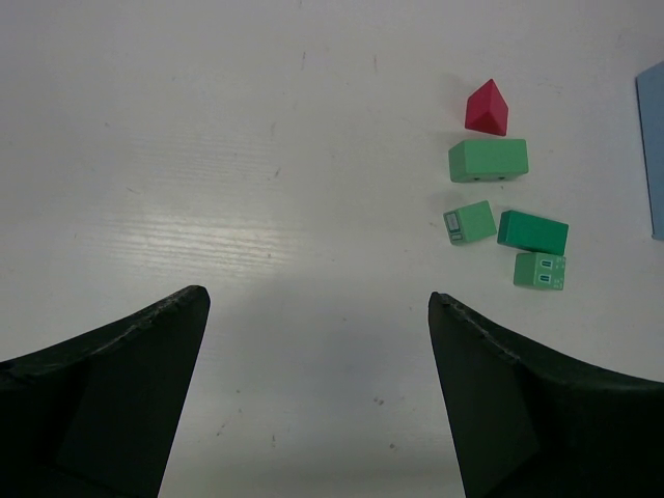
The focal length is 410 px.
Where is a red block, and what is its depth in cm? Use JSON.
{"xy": [488, 109], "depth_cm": 34.0}
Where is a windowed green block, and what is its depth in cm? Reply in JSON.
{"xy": [526, 232], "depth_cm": 36.0}
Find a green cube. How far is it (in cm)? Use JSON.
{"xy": [537, 270], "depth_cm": 34.4}
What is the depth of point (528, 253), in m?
0.358
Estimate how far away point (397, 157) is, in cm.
36.1
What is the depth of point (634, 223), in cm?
39.5
